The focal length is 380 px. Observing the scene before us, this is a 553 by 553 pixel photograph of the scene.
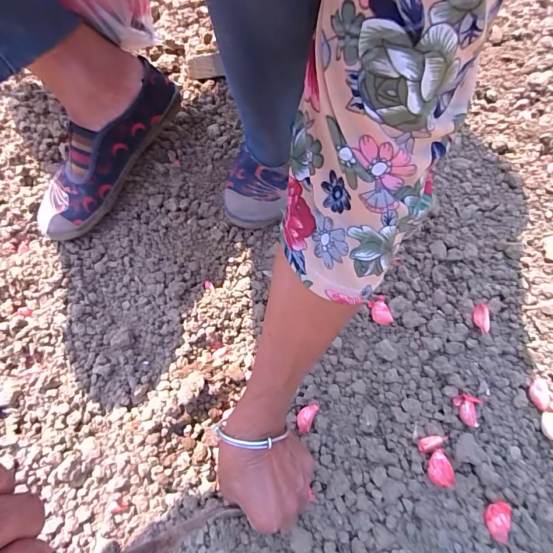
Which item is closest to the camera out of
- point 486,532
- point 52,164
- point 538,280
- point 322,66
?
point 322,66

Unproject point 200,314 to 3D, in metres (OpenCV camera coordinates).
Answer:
(-0.087, 0.043, 0.431)

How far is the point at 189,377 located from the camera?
405 mm

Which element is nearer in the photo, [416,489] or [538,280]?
[416,489]

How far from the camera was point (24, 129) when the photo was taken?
501 millimetres

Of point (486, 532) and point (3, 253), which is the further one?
point (3, 253)

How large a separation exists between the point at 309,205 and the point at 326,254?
0.031m

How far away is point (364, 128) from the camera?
6.52 inches

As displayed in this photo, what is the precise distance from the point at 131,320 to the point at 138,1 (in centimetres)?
35.5

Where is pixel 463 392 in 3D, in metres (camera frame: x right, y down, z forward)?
(0.200, 0.125, 0.402)

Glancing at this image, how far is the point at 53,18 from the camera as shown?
1.186 ft

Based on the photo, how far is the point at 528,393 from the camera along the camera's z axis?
40.2cm

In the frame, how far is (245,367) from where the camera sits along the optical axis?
419 mm

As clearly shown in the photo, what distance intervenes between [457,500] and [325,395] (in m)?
0.165

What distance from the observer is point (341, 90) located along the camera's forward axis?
0.161m

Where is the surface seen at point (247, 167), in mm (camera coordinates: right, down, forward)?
(-35, -131, 453)

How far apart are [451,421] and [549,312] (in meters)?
0.168

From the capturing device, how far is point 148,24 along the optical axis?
17.23 inches

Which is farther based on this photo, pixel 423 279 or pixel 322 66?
pixel 423 279

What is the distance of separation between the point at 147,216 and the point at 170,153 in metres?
0.090

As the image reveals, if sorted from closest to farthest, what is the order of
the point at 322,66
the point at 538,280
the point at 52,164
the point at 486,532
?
the point at 322,66
the point at 486,532
the point at 538,280
the point at 52,164

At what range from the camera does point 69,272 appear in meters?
0.452

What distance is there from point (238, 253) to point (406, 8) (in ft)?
1.133
